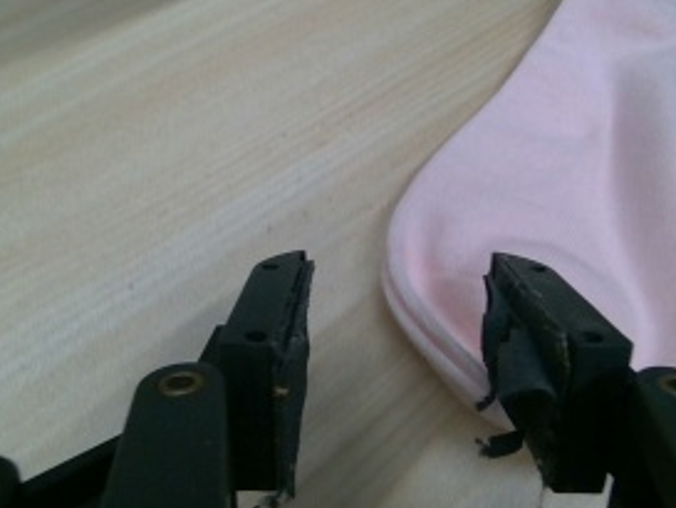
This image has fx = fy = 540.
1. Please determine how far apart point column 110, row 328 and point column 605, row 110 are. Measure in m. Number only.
0.150
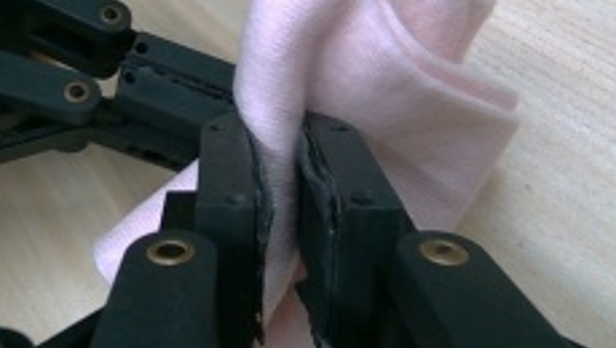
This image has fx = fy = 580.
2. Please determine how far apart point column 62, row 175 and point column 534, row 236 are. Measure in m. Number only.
0.127
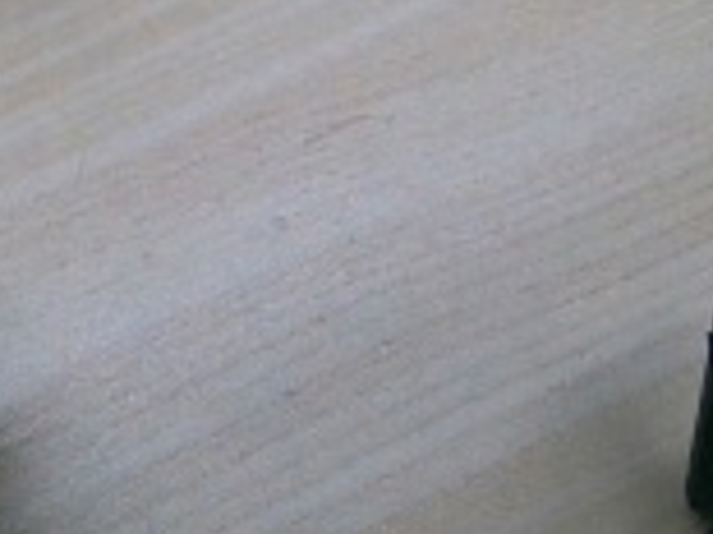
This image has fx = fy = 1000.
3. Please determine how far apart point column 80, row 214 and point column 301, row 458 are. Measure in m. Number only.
0.040
